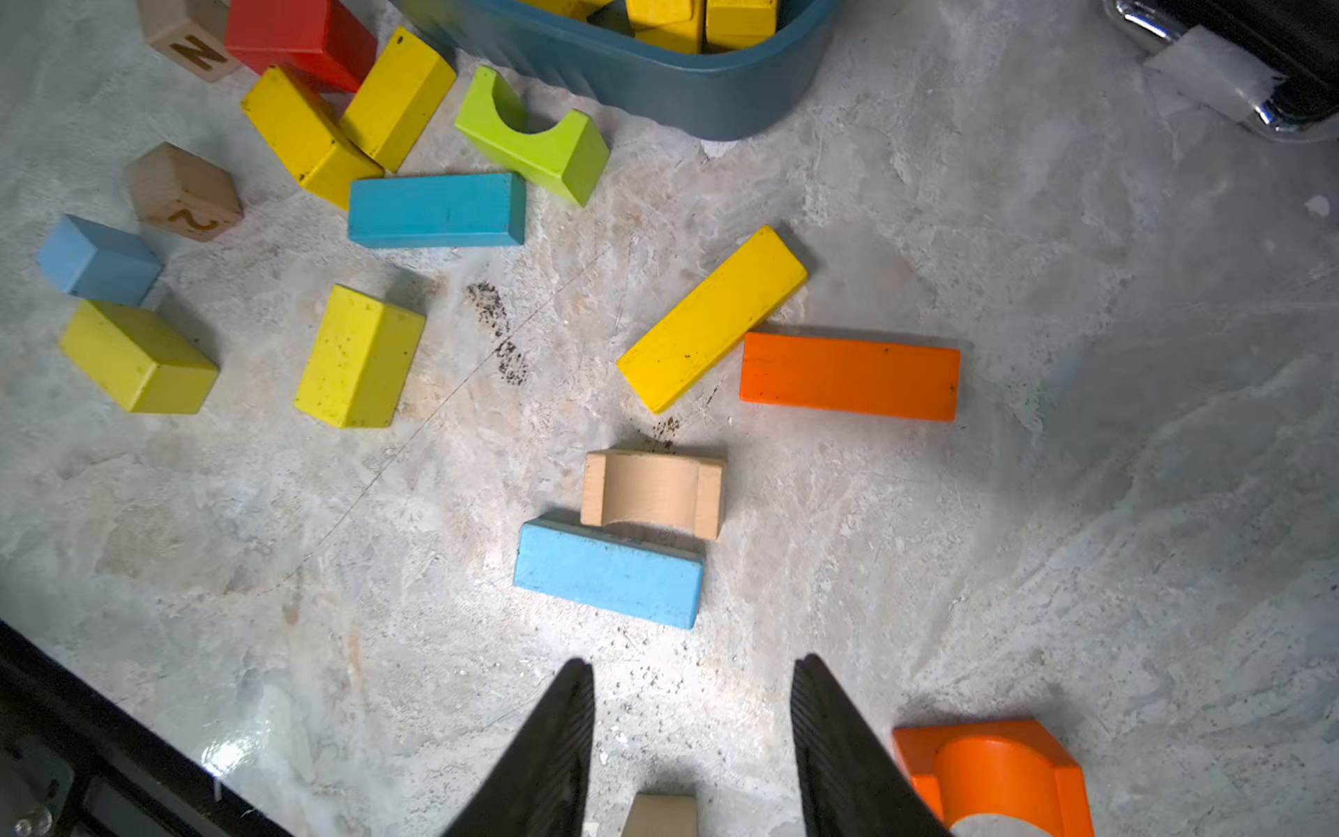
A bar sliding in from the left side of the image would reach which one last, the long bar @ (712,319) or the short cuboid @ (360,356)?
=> the long bar
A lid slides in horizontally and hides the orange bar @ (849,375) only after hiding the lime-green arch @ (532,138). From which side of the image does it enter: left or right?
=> left
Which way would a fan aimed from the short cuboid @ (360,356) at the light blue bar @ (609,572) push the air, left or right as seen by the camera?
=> right
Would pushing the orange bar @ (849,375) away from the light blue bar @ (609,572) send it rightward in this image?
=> yes
